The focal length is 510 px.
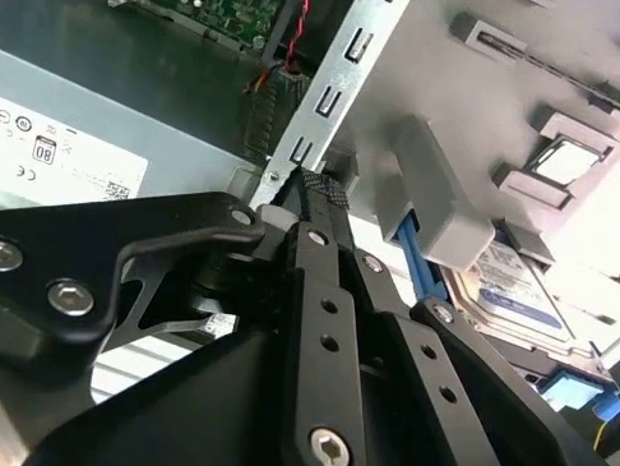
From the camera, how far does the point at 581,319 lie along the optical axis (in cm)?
47.6

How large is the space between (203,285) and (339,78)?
0.337ft

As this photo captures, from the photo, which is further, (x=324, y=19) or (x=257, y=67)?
(x=257, y=67)

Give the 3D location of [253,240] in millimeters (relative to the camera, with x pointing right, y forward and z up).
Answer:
(-12, 109, -2)

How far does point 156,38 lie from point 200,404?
256mm

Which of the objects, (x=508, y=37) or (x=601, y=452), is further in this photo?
(x=601, y=452)

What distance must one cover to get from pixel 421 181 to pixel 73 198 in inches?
7.53

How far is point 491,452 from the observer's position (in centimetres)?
7.6

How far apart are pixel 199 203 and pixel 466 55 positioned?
286 mm

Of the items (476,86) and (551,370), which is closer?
(551,370)

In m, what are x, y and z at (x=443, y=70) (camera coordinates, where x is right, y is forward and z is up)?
(0.089, 0.344, 0.109)

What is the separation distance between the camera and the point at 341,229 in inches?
5.33

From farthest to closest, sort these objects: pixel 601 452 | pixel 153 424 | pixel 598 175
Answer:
pixel 601 452, pixel 598 175, pixel 153 424

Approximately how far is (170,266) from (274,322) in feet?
0.076

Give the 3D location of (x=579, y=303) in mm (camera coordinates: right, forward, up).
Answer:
(240, 465, -63)

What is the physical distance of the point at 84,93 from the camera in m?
0.195

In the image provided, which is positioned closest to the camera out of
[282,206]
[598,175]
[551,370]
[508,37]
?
[282,206]

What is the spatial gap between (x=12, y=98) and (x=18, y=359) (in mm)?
169

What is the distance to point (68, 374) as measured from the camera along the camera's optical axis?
2.68 inches

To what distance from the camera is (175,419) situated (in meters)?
0.065

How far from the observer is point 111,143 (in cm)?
20.7

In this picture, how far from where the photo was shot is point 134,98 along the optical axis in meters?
0.207

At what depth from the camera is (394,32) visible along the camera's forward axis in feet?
1.088
